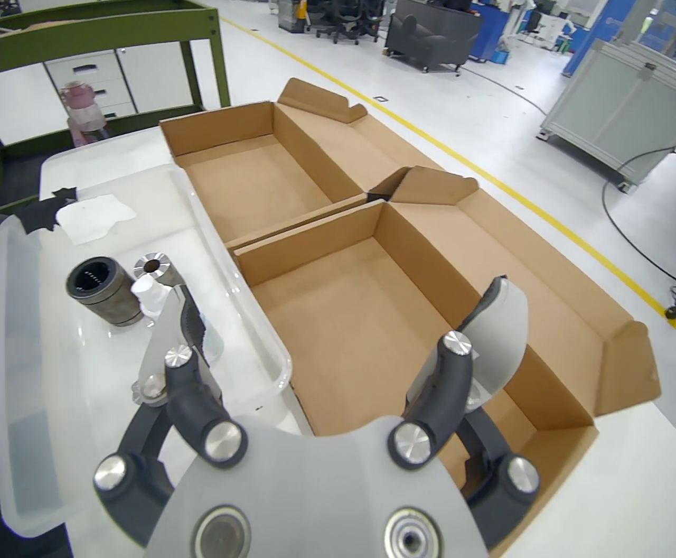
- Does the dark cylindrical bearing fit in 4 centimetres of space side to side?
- No.
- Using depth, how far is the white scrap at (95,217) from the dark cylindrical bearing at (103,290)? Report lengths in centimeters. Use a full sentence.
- Measured point to point, the white scrap and the dark cylindrical bearing are 11.9 centimetres apart.
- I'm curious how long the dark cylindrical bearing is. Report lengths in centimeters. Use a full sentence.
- The longest measurement of the dark cylindrical bearing is around 8.1 centimetres.
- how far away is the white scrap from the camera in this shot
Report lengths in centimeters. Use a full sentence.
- The distance between the lens and the white scrap is 29.4 centimetres.
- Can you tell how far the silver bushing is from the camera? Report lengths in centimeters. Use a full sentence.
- From the lens, the silver bushing is about 28.9 centimetres away.
